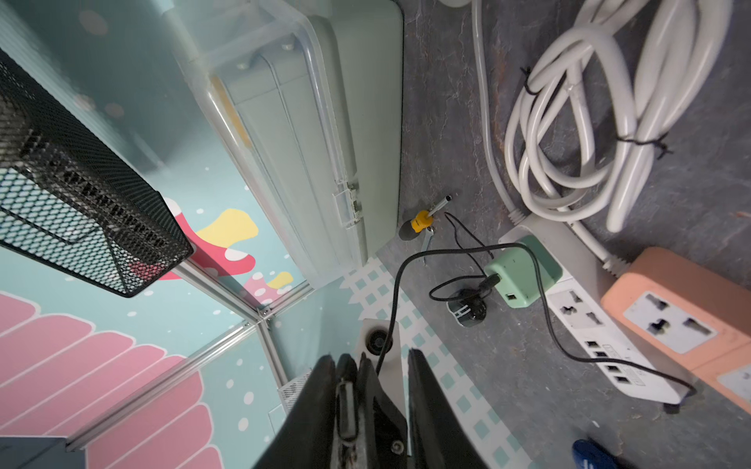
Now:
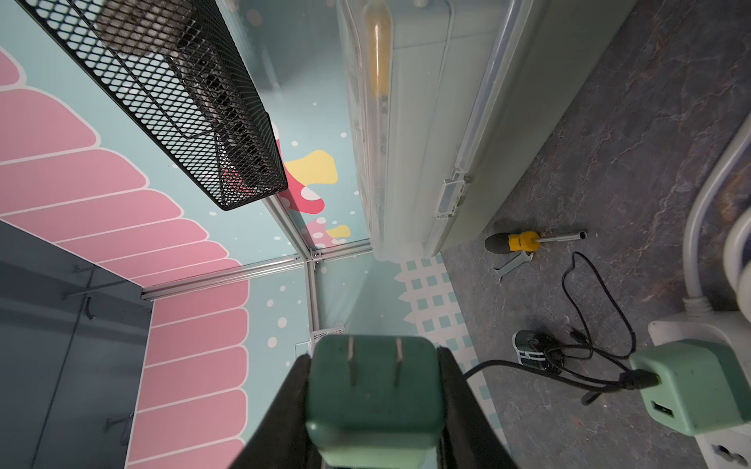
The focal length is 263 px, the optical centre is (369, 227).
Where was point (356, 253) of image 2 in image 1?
[306, 294]
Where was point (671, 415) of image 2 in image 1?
[515, 298]
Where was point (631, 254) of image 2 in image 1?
[478, 198]
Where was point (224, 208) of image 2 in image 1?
[128, 295]
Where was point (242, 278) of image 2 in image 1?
[191, 371]
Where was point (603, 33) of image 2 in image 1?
[392, 53]
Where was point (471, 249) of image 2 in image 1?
[397, 246]
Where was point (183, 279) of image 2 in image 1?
[118, 404]
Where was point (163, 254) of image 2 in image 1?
[83, 384]
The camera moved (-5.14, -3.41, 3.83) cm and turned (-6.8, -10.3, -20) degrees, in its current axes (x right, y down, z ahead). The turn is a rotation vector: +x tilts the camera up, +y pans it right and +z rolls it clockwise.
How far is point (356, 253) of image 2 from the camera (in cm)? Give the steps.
Same point in image 1: (306, 294)
Lens distortion: small
Without the rotation = (306, 294) rotated by (6.8, 10.3, 20) degrees = (342, 244)
Shift in x = 342 - 356 = -14 px
Pixels from centre = 342 - 369 = -27 px
Depth = (focal length × move right - pixels from centre × move ahead) / shift = (263 × (-5.14) - (-27) × 3.83) / (-14) = (-1351.82 - (-103.41)) / (-14) = -1248.41 / (-14) = 89.2 cm
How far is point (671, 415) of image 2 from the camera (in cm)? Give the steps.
Same point in image 1: (515, 298)
Lens distortion: small, but non-square pixels can throw off triangulation
Depth ≈ 16.3 cm
